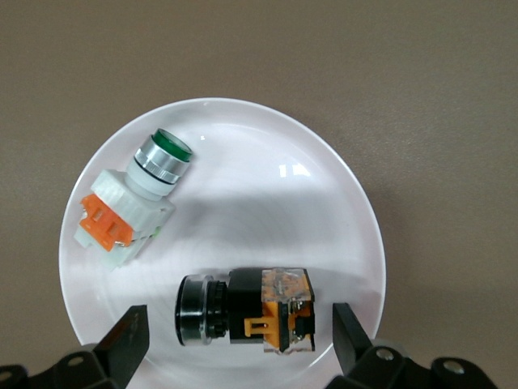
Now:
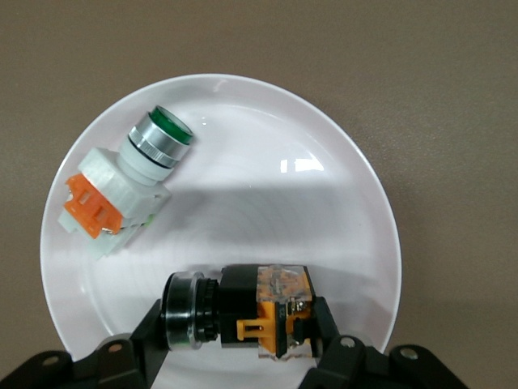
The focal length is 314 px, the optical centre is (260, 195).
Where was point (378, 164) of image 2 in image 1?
[360, 169]
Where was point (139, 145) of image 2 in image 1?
[144, 165]
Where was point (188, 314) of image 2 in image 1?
[200, 312]
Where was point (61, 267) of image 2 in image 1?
[78, 279]
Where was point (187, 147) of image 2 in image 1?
[187, 164]
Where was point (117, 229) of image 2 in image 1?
[129, 242]
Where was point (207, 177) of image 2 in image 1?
[207, 190]
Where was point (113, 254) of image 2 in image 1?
[125, 265]
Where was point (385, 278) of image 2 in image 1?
[372, 272]
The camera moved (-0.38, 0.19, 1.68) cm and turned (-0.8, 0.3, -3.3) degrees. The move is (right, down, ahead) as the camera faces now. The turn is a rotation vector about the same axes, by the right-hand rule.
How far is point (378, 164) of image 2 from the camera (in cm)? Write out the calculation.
Match in image 1: (360, 169)
Lens distortion: small
Without the rotation = (360, 169) rotated by (0.8, -0.3, 3.3) degrees = (360, 170)
Disparity in x = 360 - 378 = -18 px
Pixels from centre = 360 - 260 = 100 px
Depth = (focal length * move right - pixels from centre * move ahead) / disparity = (314 * (-0.38) - 100 * 1.68) / (-18) = (-119.32 - 168) / (-18) = -287.32 / (-18) = 16.0 cm
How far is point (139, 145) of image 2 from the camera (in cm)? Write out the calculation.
Match in image 1: (144, 165)
Lens distortion: small
Without the rotation = (144, 165) rotated by (0.8, -0.3, 3.3) degrees = (144, 154)
Disparity in y = 154 - 145 = 9 px, too small to triangulate
Estimated depth: about 15.0 cm
